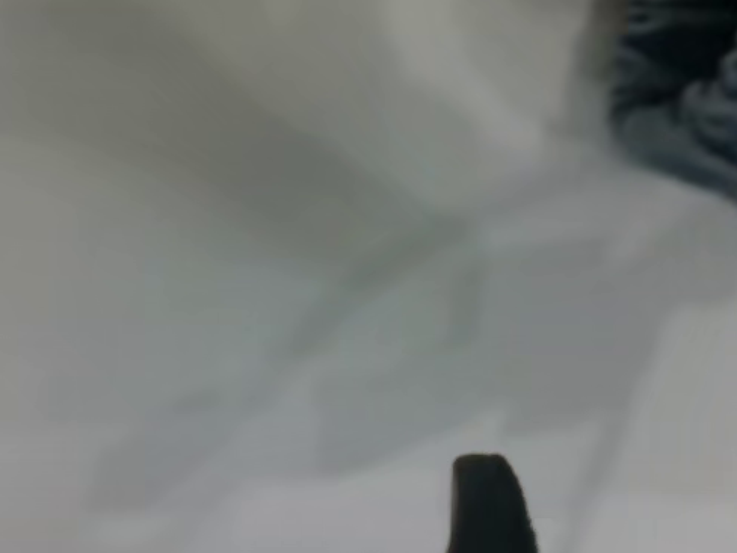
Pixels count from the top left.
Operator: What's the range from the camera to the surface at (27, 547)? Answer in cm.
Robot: ~13.1 cm
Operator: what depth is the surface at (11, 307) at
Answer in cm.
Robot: ~11.9 cm
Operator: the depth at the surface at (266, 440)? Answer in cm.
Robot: ~13.4 cm
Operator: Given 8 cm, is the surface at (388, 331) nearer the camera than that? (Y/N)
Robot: N
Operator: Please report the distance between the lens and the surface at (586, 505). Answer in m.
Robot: ~0.152 m
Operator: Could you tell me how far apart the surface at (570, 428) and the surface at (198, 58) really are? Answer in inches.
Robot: ~3.1 in
